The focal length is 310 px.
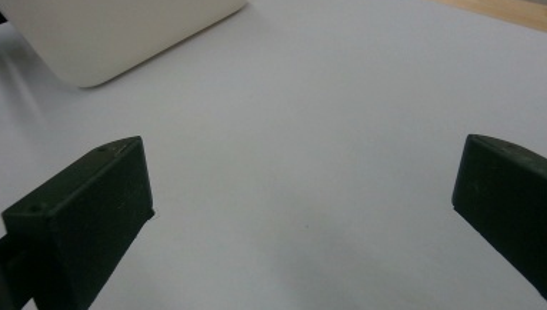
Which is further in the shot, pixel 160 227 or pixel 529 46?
pixel 529 46

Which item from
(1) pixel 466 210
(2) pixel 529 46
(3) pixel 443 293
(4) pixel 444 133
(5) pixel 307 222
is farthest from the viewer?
(2) pixel 529 46

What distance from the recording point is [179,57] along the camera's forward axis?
342 mm

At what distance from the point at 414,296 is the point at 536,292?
0.060 metres

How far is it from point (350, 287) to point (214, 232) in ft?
0.292

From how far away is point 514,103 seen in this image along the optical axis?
9.44 inches

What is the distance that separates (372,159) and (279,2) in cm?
27.7

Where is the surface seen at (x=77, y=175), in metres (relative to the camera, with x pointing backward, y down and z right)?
(-0.070, 0.004, -0.044)

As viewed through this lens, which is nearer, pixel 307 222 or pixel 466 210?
pixel 466 210

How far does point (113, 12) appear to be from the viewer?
0.284 meters

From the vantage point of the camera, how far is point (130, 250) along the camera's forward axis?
0.200 meters

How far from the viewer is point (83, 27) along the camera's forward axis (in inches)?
10.86

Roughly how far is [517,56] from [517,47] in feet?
0.049

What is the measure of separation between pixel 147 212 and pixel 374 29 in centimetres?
32.4

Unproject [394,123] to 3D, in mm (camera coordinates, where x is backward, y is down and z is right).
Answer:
(-241, -25, 95)

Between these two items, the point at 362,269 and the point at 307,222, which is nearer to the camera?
the point at 362,269

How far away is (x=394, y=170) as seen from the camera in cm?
21.4

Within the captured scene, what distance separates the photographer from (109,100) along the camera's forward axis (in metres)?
0.306

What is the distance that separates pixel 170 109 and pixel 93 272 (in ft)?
0.777

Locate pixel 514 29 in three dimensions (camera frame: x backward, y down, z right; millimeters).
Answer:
(-304, -126, 242)

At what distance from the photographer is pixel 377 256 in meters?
0.178

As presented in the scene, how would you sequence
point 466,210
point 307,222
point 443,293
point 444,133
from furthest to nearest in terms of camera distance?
1. point 444,133
2. point 307,222
3. point 443,293
4. point 466,210

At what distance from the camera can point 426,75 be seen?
0.900 ft
